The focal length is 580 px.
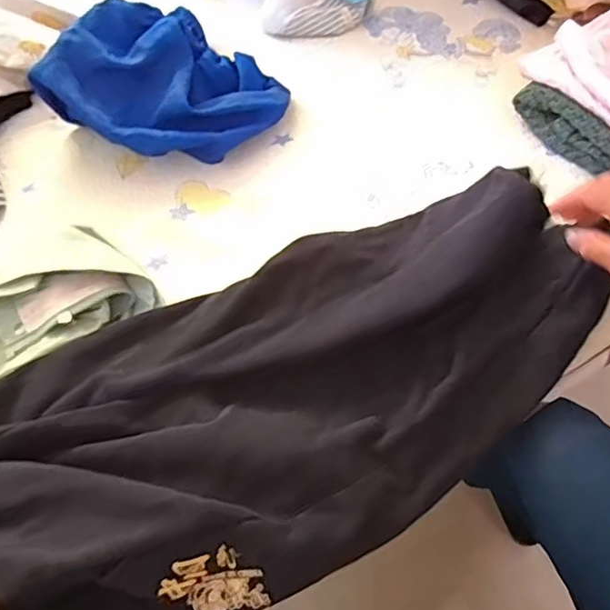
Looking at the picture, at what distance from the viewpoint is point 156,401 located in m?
0.508

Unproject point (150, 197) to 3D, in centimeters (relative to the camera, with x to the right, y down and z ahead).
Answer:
(-16.2, -11.9, 67.7)

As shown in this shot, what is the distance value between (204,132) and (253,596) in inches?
18.40

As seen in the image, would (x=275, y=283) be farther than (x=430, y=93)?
No

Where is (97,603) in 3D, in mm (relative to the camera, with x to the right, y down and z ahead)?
(-131, 197, 423)

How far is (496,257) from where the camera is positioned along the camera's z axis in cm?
51.2

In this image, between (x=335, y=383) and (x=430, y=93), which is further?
(x=430, y=93)

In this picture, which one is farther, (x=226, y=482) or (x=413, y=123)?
(x=413, y=123)

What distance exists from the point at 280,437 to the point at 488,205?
11.22 inches

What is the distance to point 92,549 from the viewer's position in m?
0.411

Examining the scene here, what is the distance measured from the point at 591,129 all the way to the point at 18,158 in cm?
65.8

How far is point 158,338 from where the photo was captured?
0.541 meters

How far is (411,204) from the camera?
619 millimetres

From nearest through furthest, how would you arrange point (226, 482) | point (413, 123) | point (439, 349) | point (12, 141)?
point (226, 482) < point (439, 349) < point (413, 123) < point (12, 141)

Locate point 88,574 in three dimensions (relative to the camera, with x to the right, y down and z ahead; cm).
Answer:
(-13.5, 17.5, 41.7)

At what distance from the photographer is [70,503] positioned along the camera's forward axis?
1.428 feet

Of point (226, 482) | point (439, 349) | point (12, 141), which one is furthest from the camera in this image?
point (12, 141)

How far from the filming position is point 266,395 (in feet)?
1.659

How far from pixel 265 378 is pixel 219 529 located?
128 mm

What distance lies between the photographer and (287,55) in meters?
0.800

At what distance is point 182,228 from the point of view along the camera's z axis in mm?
655

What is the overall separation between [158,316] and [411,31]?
21.73 inches

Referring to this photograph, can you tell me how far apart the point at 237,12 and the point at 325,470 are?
0.721 meters
